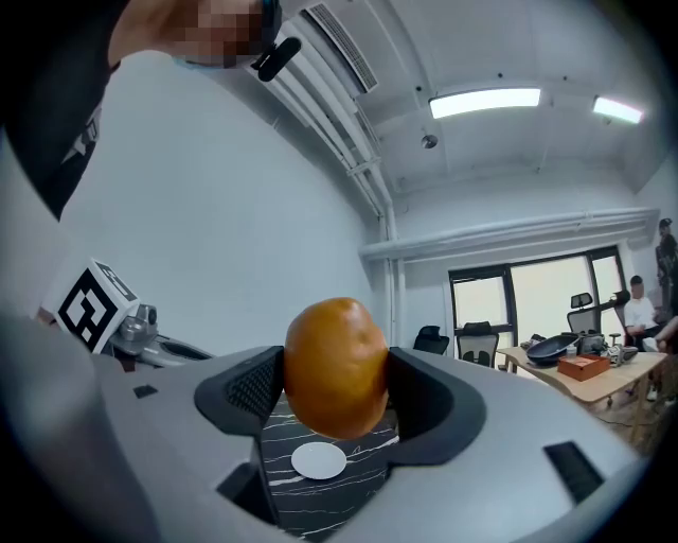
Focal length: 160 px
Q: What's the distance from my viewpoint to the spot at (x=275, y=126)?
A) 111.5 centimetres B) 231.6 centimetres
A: A) 111.5 centimetres
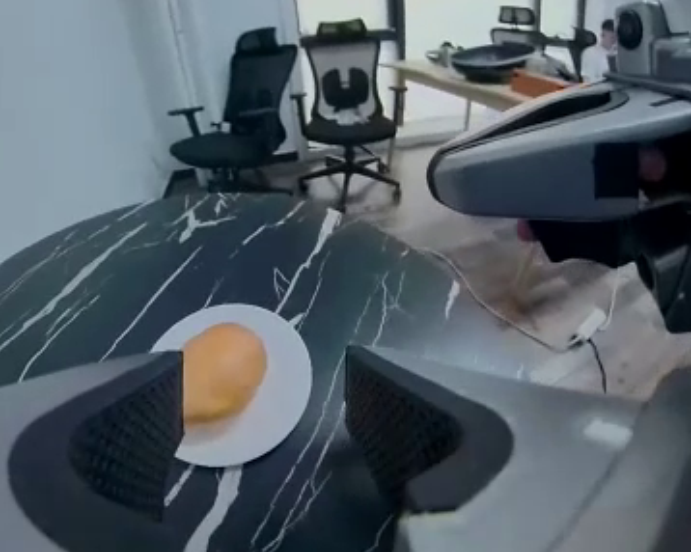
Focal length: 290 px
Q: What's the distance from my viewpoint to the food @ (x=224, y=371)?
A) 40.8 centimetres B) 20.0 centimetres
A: B) 20.0 centimetres
